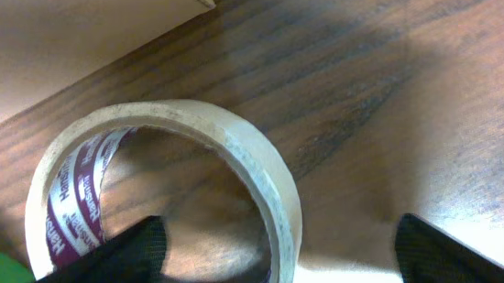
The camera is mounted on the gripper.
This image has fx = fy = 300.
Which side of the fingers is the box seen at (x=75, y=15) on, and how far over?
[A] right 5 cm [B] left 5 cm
[B] left 5 cm
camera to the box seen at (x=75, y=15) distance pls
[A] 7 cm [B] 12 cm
[A] 7 cm
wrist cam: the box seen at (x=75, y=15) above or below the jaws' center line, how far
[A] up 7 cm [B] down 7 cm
[A] up 7 cm
